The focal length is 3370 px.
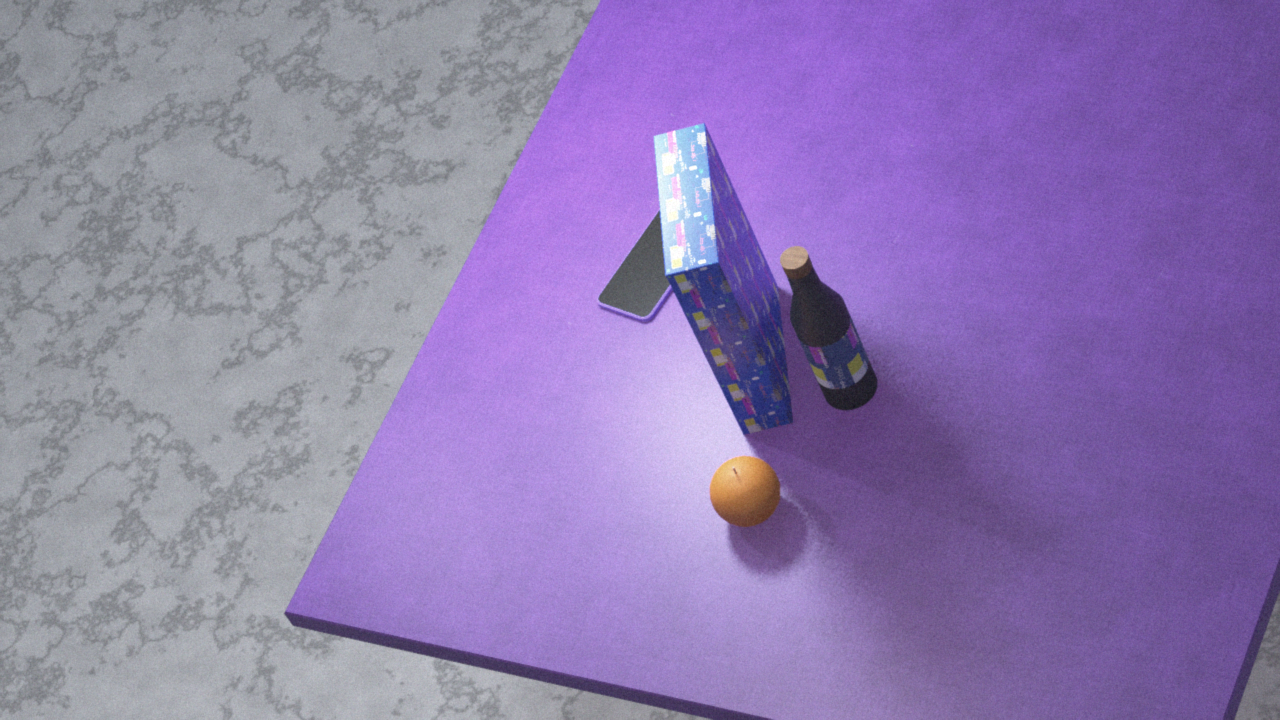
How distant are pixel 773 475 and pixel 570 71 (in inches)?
28.71

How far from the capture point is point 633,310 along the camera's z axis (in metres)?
3.772

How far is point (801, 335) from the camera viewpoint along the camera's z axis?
3.515 m

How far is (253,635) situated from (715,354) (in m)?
1.544

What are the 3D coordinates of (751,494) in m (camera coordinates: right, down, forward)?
(0.116, 0.140, 3.504)

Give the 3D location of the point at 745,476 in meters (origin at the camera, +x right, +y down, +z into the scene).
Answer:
(0.110, 0.121, 3.509)

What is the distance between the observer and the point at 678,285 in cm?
342.7

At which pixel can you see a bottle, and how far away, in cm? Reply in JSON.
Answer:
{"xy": [827, 335], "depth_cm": 350.5}

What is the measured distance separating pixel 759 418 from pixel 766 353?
8.8cm

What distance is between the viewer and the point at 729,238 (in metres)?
3.501

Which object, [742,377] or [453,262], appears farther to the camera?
[453,262]

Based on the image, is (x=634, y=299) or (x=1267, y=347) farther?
(x=634, y=299)

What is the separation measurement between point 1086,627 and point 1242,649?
160 mm

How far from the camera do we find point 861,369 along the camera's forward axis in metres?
3.569

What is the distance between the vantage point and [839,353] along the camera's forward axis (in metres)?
3.531

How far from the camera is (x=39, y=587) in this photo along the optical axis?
5.045 m

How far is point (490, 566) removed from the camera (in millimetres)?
3629

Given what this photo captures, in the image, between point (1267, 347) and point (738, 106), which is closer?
point (1267, 347)
